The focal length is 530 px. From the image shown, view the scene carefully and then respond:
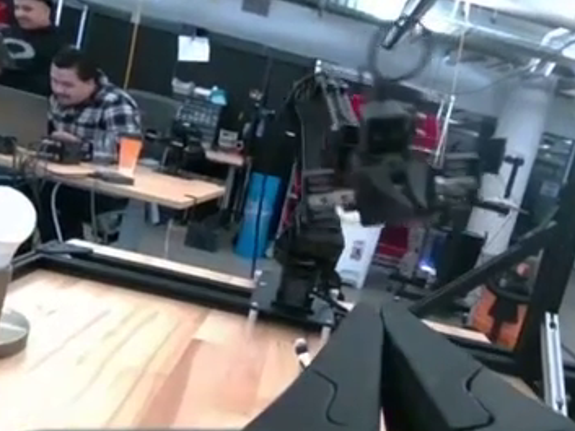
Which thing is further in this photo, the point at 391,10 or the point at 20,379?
the point at 391,10

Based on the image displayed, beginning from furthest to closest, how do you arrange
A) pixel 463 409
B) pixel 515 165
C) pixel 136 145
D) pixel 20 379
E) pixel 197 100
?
pixel 515 165, pixel 197 100, pixel 136 145, pixel 20 379, pixel 463 409

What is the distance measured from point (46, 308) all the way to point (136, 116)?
2.048m

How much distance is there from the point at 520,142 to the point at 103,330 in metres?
4.446

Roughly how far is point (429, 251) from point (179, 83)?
2409mm

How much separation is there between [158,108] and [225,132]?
1.241 meters

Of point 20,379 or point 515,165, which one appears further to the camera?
point 515,165

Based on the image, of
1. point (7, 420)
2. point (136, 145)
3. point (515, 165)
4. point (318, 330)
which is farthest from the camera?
point (515, 165)

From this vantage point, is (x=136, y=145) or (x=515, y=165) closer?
(x=136, y=145)

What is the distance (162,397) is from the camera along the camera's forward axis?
1.651 ft

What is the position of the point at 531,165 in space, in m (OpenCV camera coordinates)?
(2.109, -0.437, 4.403)

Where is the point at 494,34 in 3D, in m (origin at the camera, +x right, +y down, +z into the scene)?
(1.771, -1.544, 4.427)

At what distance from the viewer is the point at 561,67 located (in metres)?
4.417

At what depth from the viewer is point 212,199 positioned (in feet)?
7.480

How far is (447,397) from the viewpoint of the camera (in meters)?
0.064

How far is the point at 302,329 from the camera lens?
2.492 ft

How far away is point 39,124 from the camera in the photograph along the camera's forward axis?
2.251 meters

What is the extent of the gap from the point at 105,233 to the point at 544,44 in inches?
155.71

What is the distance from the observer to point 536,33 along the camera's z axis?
438.4 centimetres

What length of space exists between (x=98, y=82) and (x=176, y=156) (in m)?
0.485

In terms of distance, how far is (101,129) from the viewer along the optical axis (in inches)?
96.49

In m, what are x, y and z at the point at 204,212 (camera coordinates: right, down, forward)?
(-0.341, -0.011, 2.246)

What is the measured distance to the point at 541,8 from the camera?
4056 mm
